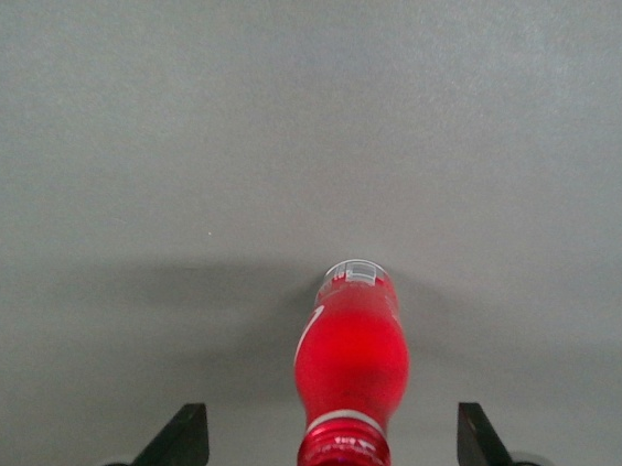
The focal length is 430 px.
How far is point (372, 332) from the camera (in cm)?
16.6
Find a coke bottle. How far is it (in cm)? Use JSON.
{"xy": [350, 375], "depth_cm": 15.0}
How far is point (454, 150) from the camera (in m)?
0.277
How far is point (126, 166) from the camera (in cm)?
28.1
